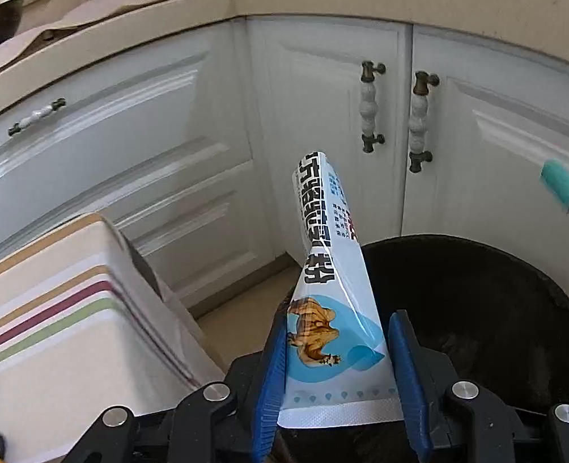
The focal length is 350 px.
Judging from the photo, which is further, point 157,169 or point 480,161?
point 157,169

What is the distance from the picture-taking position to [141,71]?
0.54m

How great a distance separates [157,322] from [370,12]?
15.12 inches

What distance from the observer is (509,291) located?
0.915ft

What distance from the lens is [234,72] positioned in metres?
0.64

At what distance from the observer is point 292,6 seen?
16.52 inches

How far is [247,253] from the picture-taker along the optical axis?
90.9cm

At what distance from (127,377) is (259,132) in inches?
25.27

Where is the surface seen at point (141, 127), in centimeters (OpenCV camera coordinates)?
(-27.5, -19.2, 59.9)

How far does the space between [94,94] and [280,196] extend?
1.564 feet

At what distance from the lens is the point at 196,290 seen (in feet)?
2.87

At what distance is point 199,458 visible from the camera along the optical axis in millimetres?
57

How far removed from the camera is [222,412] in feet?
0.24

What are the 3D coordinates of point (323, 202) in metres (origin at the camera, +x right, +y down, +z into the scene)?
(0.014, -0.010, 0.125)

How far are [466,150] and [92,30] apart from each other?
0.58 metres

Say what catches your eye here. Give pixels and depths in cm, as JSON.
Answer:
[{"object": "black trash bin", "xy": [494, 312], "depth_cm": 29.4}, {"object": "striped cloth", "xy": [51, 312], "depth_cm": 22.2}]

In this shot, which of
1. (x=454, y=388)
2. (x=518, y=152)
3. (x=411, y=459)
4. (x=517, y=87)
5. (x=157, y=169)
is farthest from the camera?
(x=157, y=169)

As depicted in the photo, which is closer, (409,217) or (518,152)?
(518,152)
